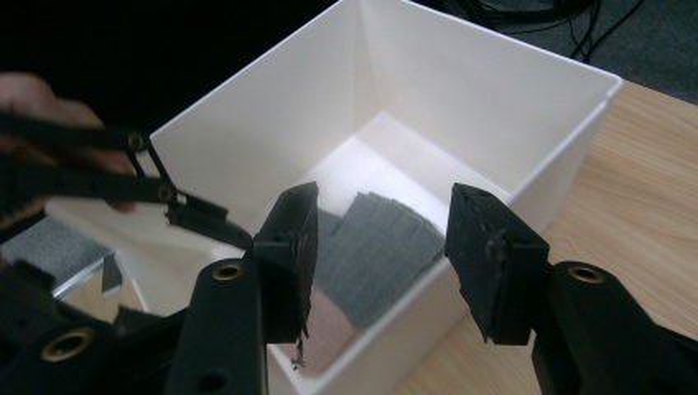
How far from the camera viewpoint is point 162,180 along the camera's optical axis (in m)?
0.145

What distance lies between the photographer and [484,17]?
1260 millimetres

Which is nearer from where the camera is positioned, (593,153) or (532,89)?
(532,89)

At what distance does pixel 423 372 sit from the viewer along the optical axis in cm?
26.1

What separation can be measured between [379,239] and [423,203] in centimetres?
5.9

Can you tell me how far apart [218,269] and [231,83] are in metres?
0.232

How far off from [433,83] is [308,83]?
0.108m

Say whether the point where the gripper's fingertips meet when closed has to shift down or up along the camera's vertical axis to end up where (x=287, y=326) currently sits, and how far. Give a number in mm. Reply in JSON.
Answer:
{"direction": "down", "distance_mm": 22}

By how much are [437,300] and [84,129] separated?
0.167m

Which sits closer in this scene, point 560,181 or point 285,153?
point 560,181

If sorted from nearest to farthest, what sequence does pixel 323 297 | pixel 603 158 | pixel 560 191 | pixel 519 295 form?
pixel 519 295 < pixel 560 191 < pixel 323 297 < pixel 603 158

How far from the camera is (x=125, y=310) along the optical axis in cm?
15.9

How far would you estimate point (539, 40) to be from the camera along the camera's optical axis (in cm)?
127.4

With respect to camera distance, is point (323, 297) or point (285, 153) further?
point (285, 153)

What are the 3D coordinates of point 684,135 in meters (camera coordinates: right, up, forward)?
(0.295, 0.054, 0.312)

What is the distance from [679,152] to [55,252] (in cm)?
169.0

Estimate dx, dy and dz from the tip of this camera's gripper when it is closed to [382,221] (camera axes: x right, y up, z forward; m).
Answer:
(0.021, -0.015, 0.203)

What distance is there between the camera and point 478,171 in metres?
0.331

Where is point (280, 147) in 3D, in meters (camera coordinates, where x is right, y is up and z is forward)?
(-0.064, 0.047, 0.338)

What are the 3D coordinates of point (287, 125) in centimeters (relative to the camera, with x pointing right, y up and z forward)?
(-5.6, 6.5, 32.9)

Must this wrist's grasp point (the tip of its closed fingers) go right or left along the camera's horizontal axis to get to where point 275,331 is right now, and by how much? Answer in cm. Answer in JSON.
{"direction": "left", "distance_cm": 2.5}

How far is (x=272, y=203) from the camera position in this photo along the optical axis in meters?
0.371

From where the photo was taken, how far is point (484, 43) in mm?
228

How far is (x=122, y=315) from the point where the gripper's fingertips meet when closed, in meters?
0.124

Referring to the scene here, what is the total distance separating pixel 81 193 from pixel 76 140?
1.9 cm

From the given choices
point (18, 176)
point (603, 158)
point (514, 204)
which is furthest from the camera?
point (603, 158)

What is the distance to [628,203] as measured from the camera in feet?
0.956
